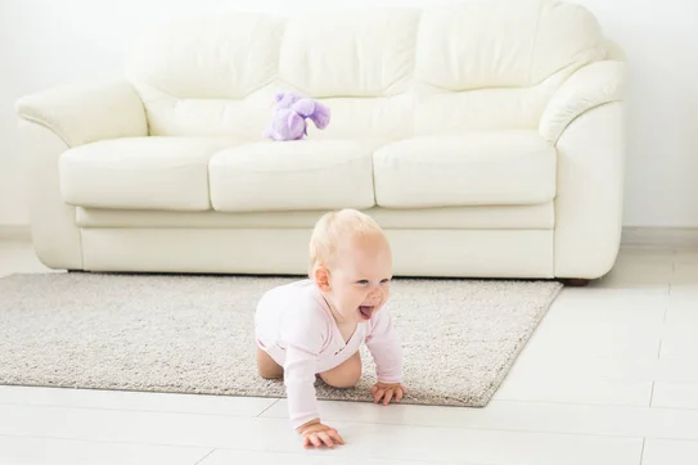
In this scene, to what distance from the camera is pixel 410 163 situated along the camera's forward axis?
348cm

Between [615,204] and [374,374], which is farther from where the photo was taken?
[615,204]

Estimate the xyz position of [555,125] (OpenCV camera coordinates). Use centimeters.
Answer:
(63, -33, 345)

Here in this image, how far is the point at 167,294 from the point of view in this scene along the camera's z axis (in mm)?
3492

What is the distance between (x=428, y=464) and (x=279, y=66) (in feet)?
8.38

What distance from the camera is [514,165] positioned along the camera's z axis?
3.39m

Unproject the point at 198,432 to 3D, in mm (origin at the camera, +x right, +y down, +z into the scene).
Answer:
(-286, 380, 2161)

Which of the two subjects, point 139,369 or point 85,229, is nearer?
point 139,369

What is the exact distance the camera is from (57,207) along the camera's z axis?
153 inches

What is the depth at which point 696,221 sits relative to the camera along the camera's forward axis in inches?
165

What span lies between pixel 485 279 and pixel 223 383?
4.43 feet

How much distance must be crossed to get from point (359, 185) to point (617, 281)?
34.1 inches

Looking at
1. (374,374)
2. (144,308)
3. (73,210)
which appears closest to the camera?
(374,374)

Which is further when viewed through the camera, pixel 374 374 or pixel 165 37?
pixel 165 37

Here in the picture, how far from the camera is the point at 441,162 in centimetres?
345

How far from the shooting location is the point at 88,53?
4705 millimetres

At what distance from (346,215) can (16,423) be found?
0.79 meters

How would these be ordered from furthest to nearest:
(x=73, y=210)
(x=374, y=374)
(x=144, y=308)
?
1. (x=73, y=210)
2. (x=144, y=308)
3. (x=374, y=374)

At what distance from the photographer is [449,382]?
240cm

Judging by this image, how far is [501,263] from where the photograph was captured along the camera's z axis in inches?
138

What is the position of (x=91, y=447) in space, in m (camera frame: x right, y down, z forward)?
(-0.47, 0.40, 2.09)

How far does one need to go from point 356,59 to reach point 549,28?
2.32 feet

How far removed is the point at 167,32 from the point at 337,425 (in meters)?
2.55
